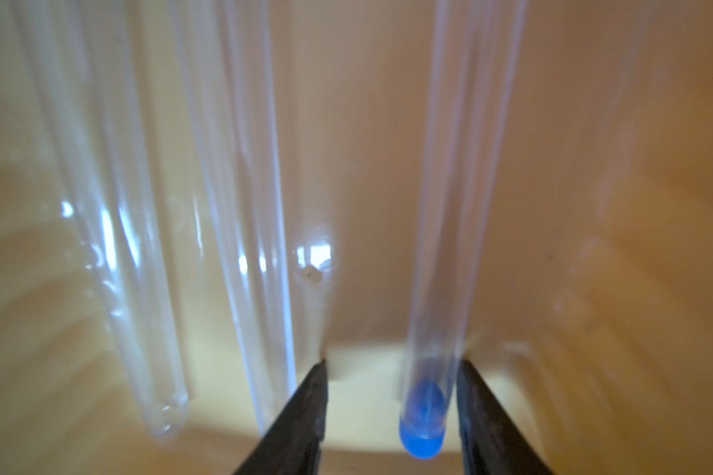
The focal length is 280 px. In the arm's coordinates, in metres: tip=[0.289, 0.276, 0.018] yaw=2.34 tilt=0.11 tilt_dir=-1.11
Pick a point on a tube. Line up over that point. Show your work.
Tube: pixel (70, 14)
Going straight down, the gripper lands at: (391, 374)
Error right in the picture: about -0.068 m
Error up in the picture: about 0.098 m
Picture right, in the arm's axes = (cos(yaw), sin(yaw)) = (cos(2.34), sin(2.34)) = (-0.696, 0.718)
Picture up, in the arm's axes = (-sin(yaw), cos(yaw)) = (-0.718, -0.696)
Move = error right * picture right + error up * picture up = -0.068 * (-0.696, 0.718) + 0.098 * (-0.718, -0.696) = (-0.023, -0.117) m
New position = tip + move = (0.289, 0.276) + (-0.023, -0.117) = (0.266, 0.159) m
Length of the move = sqrt((-0.023)^2 + (-0.117)^2) = 0.119 m
Lined up before moving (within 0.02 m)? 0.119 >= 0.02, so no
